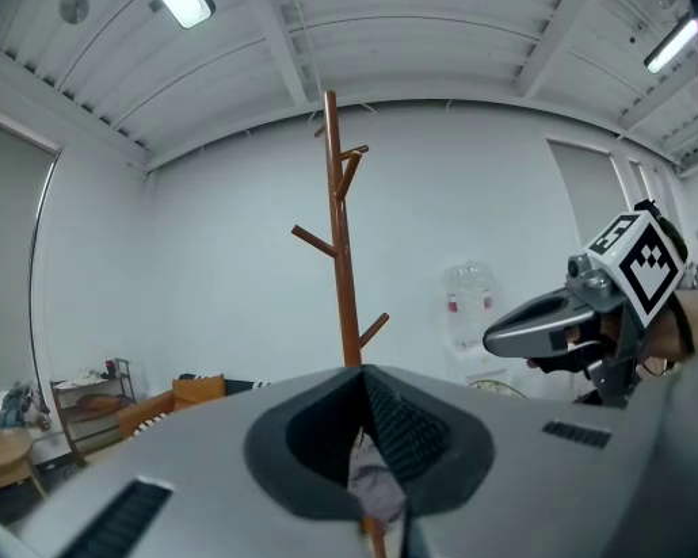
Seen from the camera, the point at (x=197, y=174) lies at a depth of 1.61 metres.
The depth of the point at (x=437, y=367) is 1.20 metres.
From the lens, the point at (x=349, y=362) is about 0.36 metres away.
The range from the camera to the point at (x=422, y=103) is 1.34 metres.
Along the camera's viewing axis, the point at (x=456, y=239) is 1.25 metres out.
The distance of the point at (x=349, y=362) from the point at (x=197, y=174) is about 2.26 metres.
